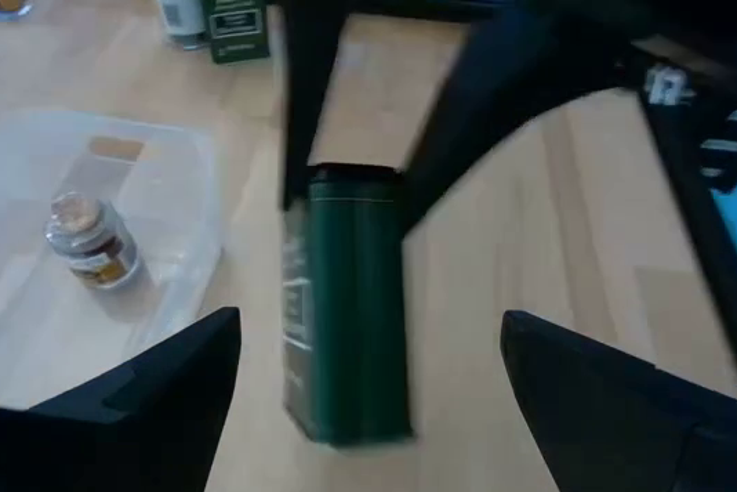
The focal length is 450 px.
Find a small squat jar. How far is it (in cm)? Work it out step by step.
Position in the image: (87, 234)
Edge pixels: (60, 196), (122, 283)
Apparent span = √((122 − 60)² + (283 − 196)²) = 107 px
True span ≈ 6.2 cm
Distance = focal length × true span ÷ apparent span = 450 × 6.2 ÷ 107 = 26.1 cm
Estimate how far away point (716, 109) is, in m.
0.502
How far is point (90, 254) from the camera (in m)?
0.259
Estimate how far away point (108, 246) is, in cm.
26.3
